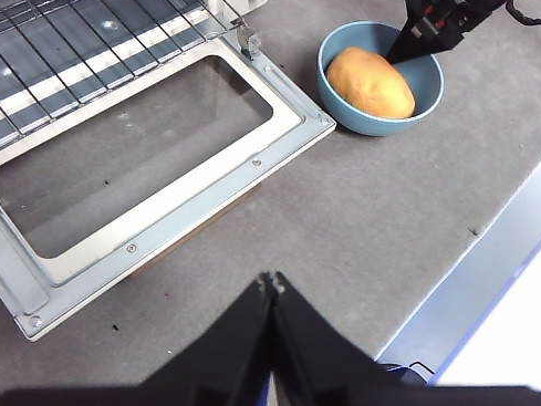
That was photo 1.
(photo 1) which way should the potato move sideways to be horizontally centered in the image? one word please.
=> Left
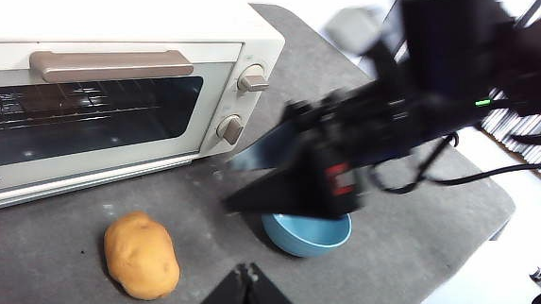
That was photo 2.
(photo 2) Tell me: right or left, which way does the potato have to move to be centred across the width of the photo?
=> Right
